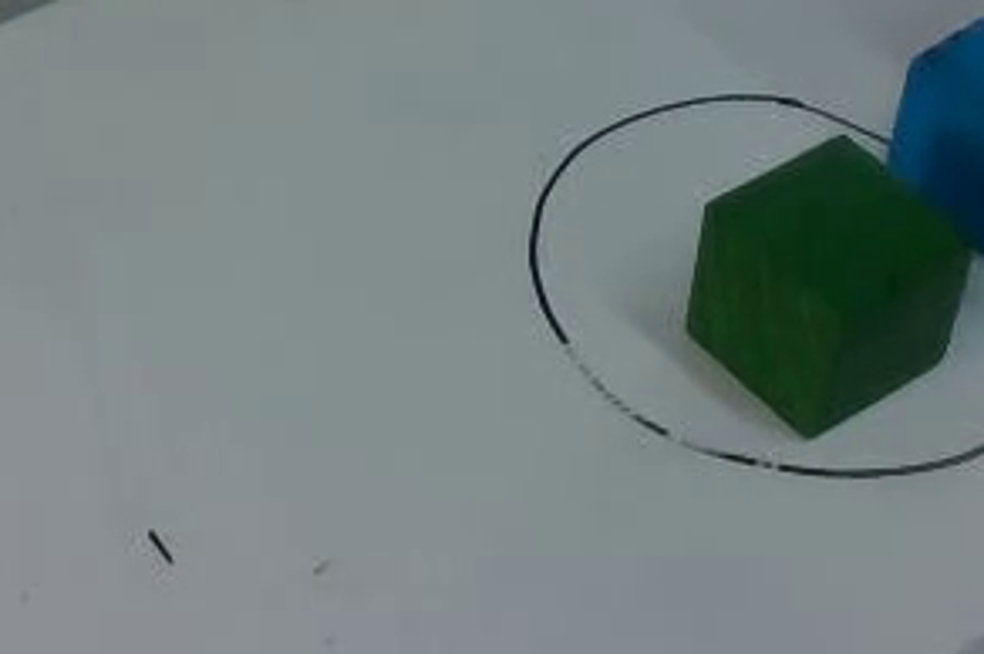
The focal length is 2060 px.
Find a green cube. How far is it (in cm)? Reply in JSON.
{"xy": [827, 294], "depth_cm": 49.7}
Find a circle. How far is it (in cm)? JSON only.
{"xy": [608, 257], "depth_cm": 58.1}
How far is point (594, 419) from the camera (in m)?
0.535
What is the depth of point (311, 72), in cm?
65.5
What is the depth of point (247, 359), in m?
0.557
